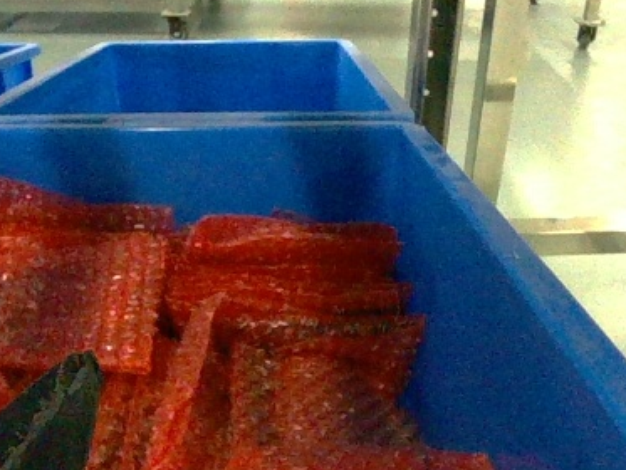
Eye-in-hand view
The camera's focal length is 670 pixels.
[INFO] measured depth of the spot at [0, 205]: 44.0 centimetres.
[INFO] the spot at [143, 173] distance from viewpoint: 48.9 centimetres.
[INFO] lens-to-spot at [420, 277] distance: 39.7 centimetres.
[INFO] viewer distance to the spot at [200, 239]: 40.5 centimetres.
[INFO] camera range to the spot at [12, 232]: 43.1 centimetres.
[INFO] depth of the spot at [277, 380]: 35.4 centimetres.
[INFO] the spot at [239, 460] distance to camera: 27.7 centimetres.
[INFO] measured distance the spot at [239, 460] to the spot at [200, 239]: 16.1 centimetres.
